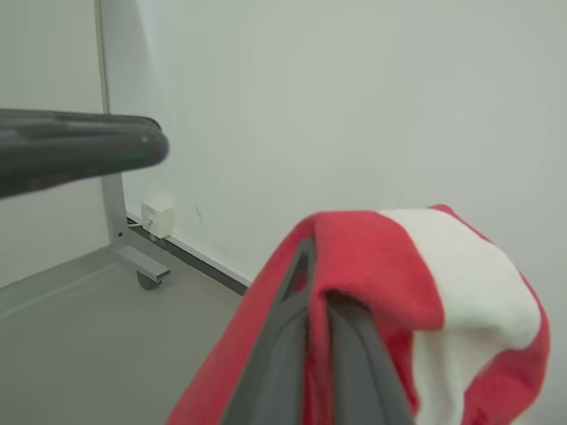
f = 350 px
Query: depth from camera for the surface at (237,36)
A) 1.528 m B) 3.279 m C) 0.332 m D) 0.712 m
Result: D) 0.712 m
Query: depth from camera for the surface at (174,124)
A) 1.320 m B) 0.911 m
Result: B) 0.911 m
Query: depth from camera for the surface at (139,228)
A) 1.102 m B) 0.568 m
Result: A) 1.102 m
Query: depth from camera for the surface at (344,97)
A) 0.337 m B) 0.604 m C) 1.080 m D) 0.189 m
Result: B) 0.604 m
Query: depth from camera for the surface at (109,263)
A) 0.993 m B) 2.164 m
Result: A) 0.993 m
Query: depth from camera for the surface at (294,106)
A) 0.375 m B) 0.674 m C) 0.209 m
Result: B) 0.674 m
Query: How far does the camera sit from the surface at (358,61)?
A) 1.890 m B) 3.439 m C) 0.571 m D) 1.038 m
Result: C) 0.571 m
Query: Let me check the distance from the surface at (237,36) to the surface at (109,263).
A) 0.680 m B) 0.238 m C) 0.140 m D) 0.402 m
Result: A) 0.680 m
